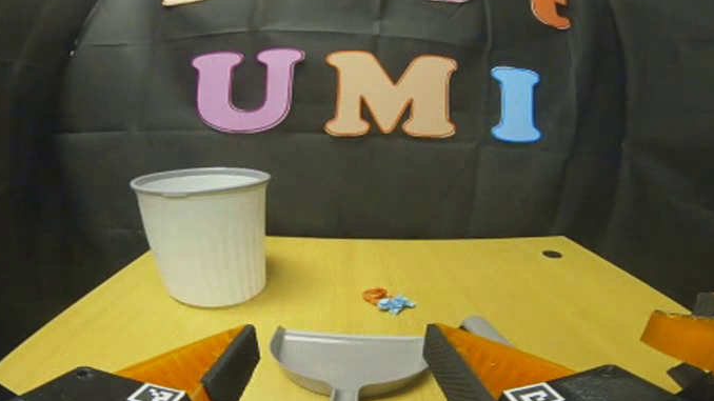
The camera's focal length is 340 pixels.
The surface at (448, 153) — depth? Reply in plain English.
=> The camera is 73.5 cm from the surface at (448, 153).
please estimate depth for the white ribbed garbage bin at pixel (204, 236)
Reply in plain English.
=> Looks like 41.6 cm.
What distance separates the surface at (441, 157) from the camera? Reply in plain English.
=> Around 73.6 cm.
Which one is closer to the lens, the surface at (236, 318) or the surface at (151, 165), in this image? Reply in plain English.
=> The surface at (236, 318), by the look of it.
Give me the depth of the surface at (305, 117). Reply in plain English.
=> 68.4 cm or so.
